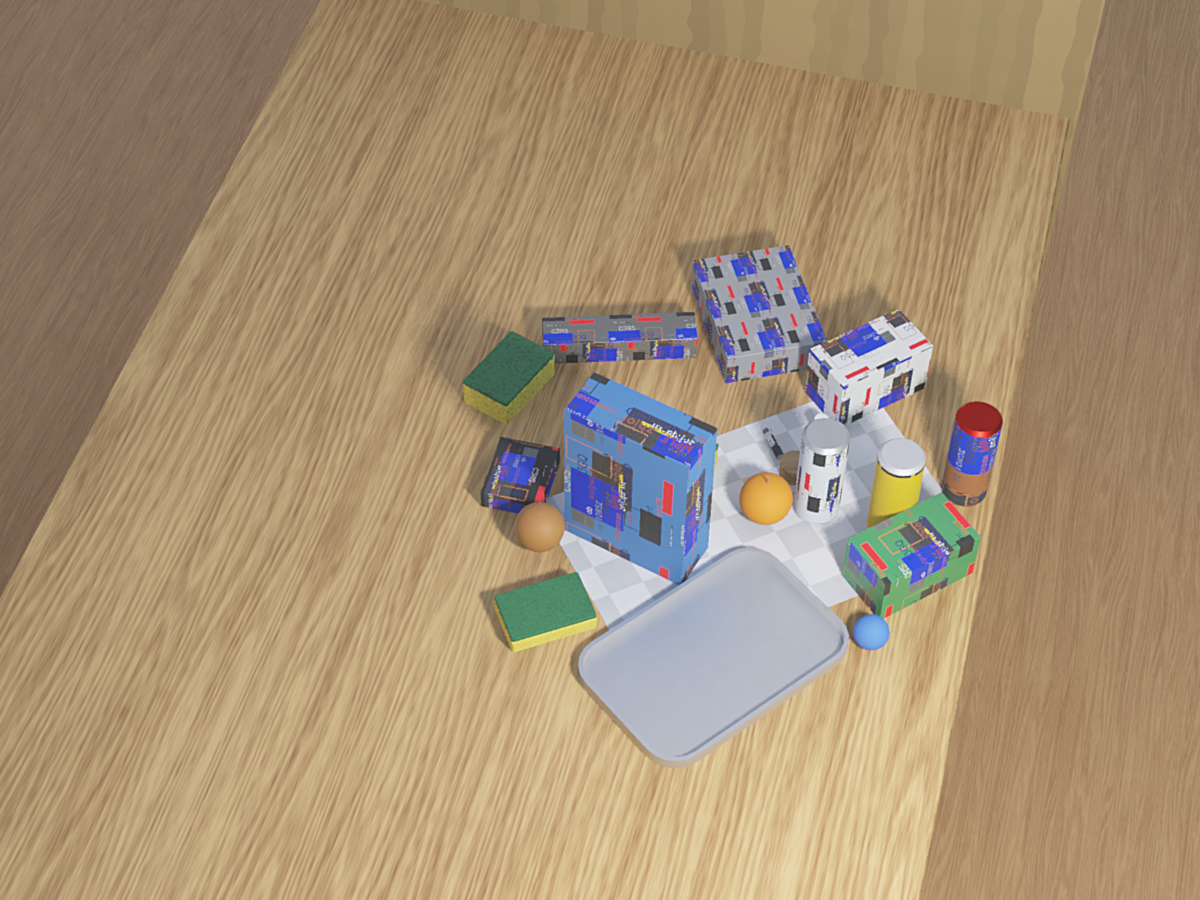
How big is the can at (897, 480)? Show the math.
Physical span ≈ 8.9 cm
Opposite edges: (892, 515), (904, 439)
Span in the image = √((904 − 892)² + (515 − 439)²) = 77 px
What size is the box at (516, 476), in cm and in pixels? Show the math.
Physical span ≈ 7.6 cm
Opposite edges: (488, 471), (552, 483)
Span in the image = √((552 − 488)² + (483 − 471)²) = 65 px
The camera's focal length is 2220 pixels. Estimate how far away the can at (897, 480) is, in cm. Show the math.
Depth = focal length × physical span / span in the image = 2220 × 8.9 / 77 = 256.6 cm
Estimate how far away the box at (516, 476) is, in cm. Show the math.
Depth = focal length × physical span / span in the image = 2220 × 7.6 / 65 = 259.6 cm
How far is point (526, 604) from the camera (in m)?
2.454
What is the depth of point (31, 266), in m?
3.645
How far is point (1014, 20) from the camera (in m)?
2.904
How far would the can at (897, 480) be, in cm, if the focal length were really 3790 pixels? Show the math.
Depth = focal length × physical span / span in the image = 3790 × 8.9 / 77 = 438.1 cm
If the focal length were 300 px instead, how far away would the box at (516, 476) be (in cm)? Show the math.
Depth = focal length × physical span / span in the image = 300 × 7.6 / 65 = 35.1 cm
